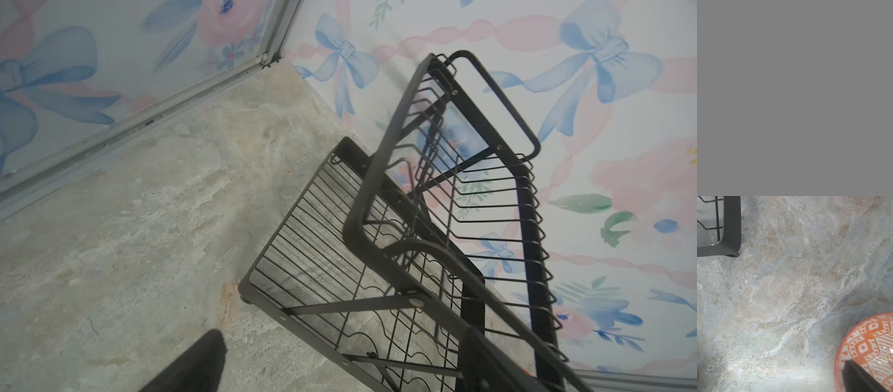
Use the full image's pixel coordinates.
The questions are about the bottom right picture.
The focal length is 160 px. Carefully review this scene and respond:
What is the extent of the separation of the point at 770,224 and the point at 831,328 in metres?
0.162

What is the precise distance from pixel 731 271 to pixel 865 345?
20.3 centimetres

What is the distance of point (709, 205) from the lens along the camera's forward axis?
0.692 ft

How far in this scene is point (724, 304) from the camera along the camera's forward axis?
222mm

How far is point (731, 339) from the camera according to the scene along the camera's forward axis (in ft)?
0.737

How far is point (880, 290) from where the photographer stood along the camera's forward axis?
0.737 feet

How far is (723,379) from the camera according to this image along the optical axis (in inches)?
8.97

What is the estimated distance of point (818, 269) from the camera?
22.2 cm

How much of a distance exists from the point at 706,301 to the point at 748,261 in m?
0.087

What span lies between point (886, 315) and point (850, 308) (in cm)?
5.7

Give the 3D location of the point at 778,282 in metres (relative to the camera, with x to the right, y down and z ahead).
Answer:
(-0.025, -0.016, 0.221)

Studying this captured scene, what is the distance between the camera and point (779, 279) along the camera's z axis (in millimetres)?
221

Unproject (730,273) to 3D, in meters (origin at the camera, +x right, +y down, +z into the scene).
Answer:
(-0.098, -0.029, 0.219)

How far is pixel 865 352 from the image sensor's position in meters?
0.220
